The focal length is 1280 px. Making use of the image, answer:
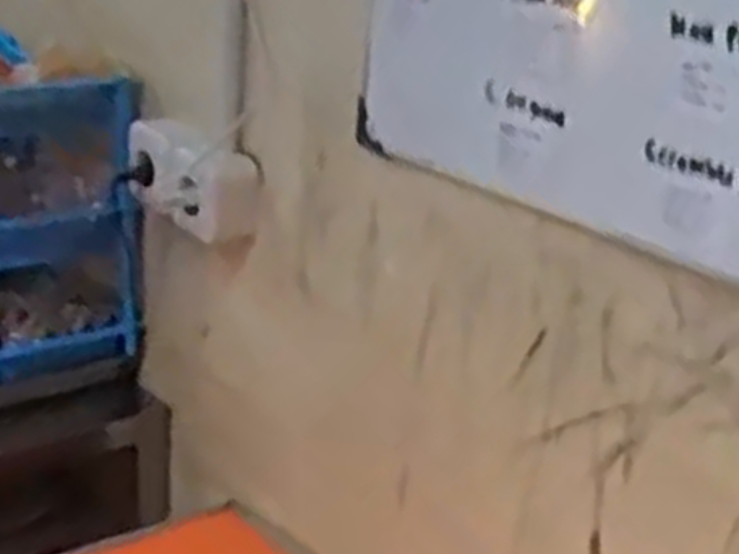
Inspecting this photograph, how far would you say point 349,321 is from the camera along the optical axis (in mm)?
1178

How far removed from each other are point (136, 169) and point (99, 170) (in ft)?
0.623

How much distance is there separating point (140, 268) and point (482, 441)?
530 millimetres

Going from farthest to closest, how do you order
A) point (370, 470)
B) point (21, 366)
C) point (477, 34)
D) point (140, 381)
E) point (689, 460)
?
point (140, 381) → point (21, 366) → point (370, 470) → point (477, 34) → point (689, 460)

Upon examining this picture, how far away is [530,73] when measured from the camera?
2.962ft

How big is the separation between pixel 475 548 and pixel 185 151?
46.8cm

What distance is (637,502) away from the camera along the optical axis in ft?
2.992

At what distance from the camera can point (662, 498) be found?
894 mm

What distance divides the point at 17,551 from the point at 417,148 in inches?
25.26

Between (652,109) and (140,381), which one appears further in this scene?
(140,381)

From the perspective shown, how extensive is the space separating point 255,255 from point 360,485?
248 millimetres

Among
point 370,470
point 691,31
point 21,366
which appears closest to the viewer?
point 691,31

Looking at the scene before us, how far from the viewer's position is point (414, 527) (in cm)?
108.9

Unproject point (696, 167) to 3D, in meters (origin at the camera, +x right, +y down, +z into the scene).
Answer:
(0.207, -0.070, 0.808)

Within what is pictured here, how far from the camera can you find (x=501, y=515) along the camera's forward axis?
3.271ft

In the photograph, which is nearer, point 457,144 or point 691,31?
point 691,31

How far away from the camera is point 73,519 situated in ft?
4.491

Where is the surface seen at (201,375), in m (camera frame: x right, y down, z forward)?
(-0.180, 0.106, 1.391)

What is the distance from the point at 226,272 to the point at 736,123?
0.644 meters

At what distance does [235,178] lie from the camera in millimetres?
1202

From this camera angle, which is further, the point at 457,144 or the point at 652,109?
the point at 457,144

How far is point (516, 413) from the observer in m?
0.977

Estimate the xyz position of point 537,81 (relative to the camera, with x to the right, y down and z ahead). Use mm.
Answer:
(118, -137, 901)
